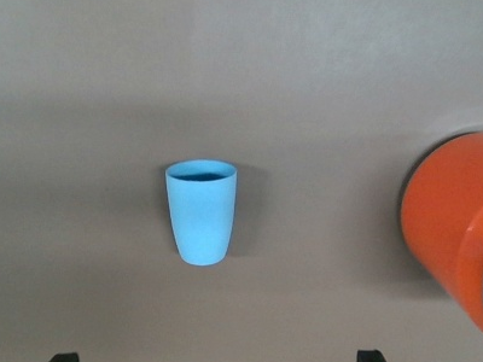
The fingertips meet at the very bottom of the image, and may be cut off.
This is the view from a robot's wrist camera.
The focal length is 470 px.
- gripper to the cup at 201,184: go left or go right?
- That's left.
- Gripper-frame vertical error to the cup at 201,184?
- About 2.6 cm up.
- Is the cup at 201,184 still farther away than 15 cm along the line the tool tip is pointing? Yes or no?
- yes
